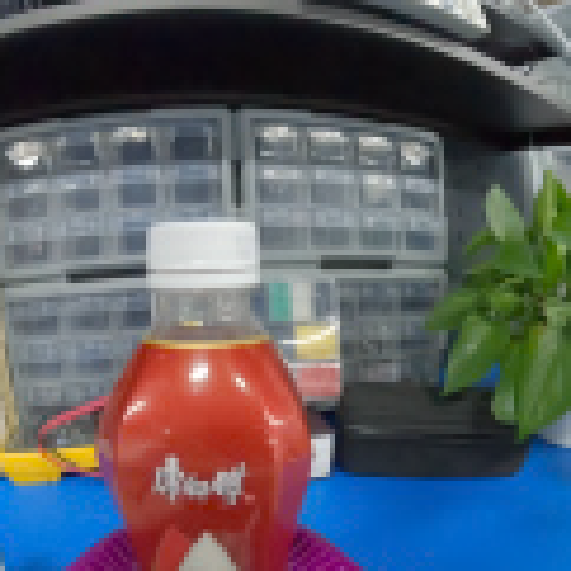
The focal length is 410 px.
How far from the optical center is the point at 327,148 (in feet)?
1.579

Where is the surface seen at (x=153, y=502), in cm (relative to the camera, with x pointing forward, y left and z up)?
(8.1, 2.9, -4.9)

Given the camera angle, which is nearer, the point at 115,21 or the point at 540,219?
the point at 115,21

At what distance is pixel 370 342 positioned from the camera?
1.721ft

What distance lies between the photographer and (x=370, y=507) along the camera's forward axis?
1.058 ft

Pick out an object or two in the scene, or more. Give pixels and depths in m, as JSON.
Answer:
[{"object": "dark flat tray", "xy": [427, 427], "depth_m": 0.355}, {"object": "bottle", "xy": [205, 464], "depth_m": 0.081}]

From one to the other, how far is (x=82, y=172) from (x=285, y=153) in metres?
0.229

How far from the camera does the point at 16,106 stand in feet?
1.428

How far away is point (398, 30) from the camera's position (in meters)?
0.342

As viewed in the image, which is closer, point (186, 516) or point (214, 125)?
point (186, 516)

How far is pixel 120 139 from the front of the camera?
0.411 m

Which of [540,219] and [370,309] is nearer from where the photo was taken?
[540,219]

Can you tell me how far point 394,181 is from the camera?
51.2cm

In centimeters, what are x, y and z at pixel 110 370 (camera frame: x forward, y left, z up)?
(43.6, 19.9, -9.4)

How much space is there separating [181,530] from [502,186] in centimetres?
88.0

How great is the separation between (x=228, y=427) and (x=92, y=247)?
394mm

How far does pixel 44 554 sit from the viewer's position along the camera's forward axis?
8.78 inches

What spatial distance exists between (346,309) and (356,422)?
0.569 feet
